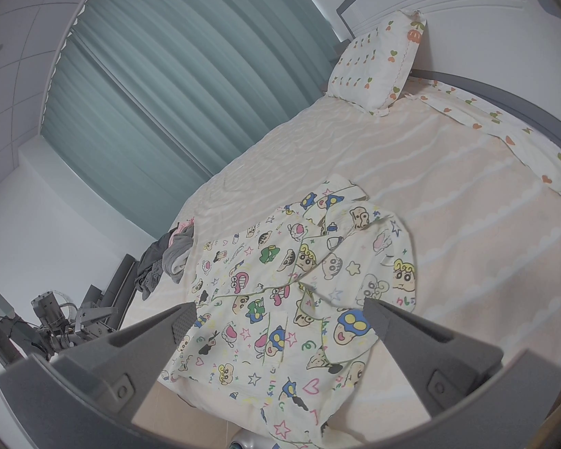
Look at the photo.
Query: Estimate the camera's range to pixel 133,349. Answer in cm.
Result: Depth: 4.1 cm.
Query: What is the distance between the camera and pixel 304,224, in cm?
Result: About 38.5 cm from the camera.
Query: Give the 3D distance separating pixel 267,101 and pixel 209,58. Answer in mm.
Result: Just about 600 mm.
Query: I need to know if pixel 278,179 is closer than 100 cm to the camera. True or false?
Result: True.
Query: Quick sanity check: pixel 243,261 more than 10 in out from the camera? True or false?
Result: True.
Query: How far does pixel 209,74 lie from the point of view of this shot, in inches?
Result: Estimated at 43.0 in.
